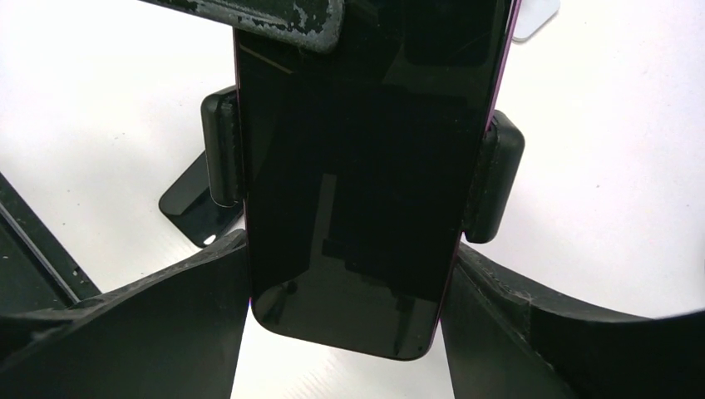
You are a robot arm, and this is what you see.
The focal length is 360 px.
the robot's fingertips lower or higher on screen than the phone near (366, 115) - lower
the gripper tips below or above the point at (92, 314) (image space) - above
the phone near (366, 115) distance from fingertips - 6.8 centimetres
